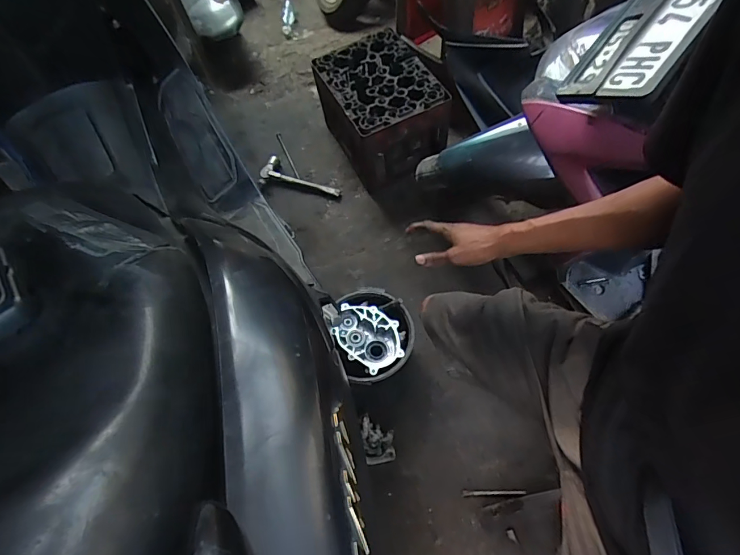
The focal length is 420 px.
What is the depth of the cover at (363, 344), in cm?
107.1
